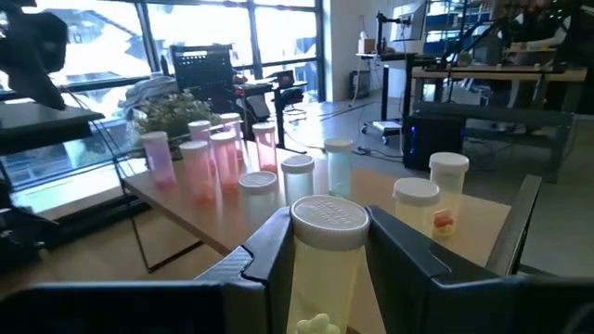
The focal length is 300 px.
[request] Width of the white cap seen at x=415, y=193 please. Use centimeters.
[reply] Best guess: 2.5 centimetres.
